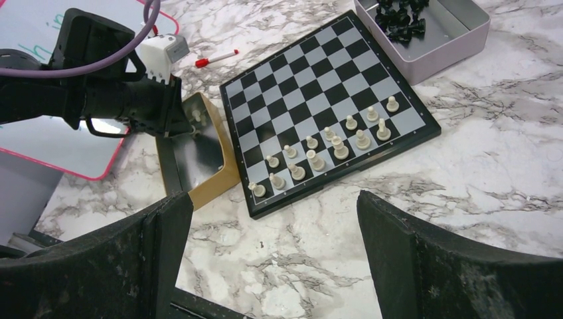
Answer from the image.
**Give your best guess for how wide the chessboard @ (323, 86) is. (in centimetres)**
Around 27.7 centimetres across.

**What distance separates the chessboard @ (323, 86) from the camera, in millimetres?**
Roughly 458 millimetres.

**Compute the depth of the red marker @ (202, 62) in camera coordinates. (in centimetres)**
The depth is 62.9 centimetres.

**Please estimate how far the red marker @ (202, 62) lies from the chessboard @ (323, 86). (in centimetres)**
Close to 31.1 centimetres.

